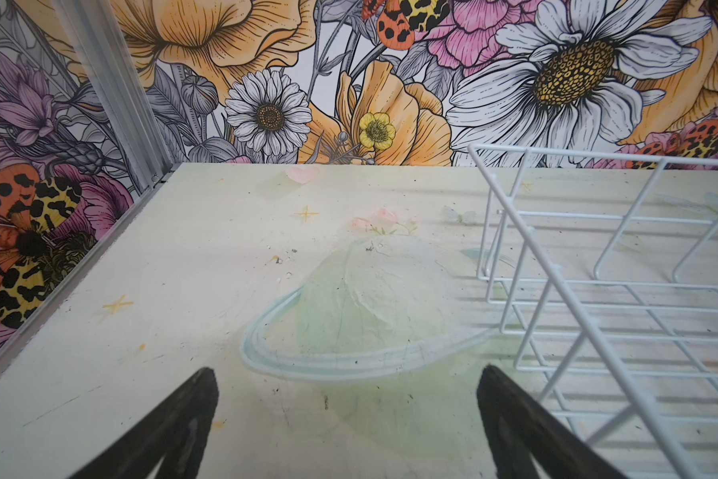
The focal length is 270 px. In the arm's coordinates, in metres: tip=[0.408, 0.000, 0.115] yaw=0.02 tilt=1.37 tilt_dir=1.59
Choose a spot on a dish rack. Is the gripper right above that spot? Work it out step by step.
Dish rack: at (615, 313)
Spot straight below the gripper: (341, 470)
Error right in the picture ≈ 0.247 m
Error up in the picture ≈ 0.104 m
Picture right, in the arm's axes = (cos(yaw), sin(yaw)) = (cos(0.02), sin(0.02)) = (1.000, 0.020)
Picture up, in the arm's axes = (-sin(yaw), cos(yaw)) = (-0.020, 1.000)
Move = error right · picture right + error up · picture up = 0.247 · (1.000, 0.020) + 0.104 · (-0.020, 1.000) = (0.245, 0.109) m
Goal = tip + move = (0.408, 0.000) + (0.245, 0.109) = (0.653, 0.109) m
Length of the move = √(0.245² + 0.109²) = 0.268 m
Lined up (within 0.02 m)? 0.268 ≥ 0.02, so no
